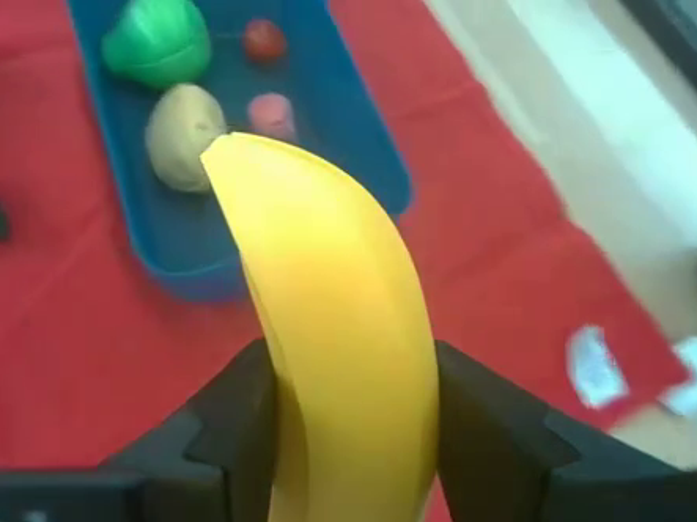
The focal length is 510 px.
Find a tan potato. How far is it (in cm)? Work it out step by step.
Pixel: (188, 124)
Edges: (170, 188), (197, 87)
Apparent size = sqrt((197 - 170)^2 + (188 - 87)^2) = 105 px
Actual size ≈ 5.6 cm
Depth = focal length * actual size / apparent size = 510 * 5.6 / 105 = 27.2 cm
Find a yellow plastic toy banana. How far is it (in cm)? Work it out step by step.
Pixel: (331, 274)
Edges: (271, 356), (430, 331)
Apparent size = sqrt((430 - 271)^2 + (356 - 331)^2) = 161 px
Actual size ≈ 2.8 cm
Depth = focal length * actual size / apparent size = 510 * 2.8 / 161 = 8.9 cm
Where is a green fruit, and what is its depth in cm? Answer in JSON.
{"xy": [156, 46], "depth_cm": 27.5}
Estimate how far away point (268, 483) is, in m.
0.082
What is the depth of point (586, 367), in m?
0.288
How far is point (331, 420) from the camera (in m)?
0.086
